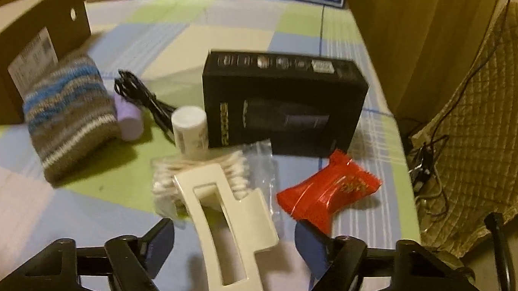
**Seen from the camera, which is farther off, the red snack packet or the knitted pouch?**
The knitted pouch.

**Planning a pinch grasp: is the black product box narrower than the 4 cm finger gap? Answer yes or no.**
No.

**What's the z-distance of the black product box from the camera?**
21.1 cm.

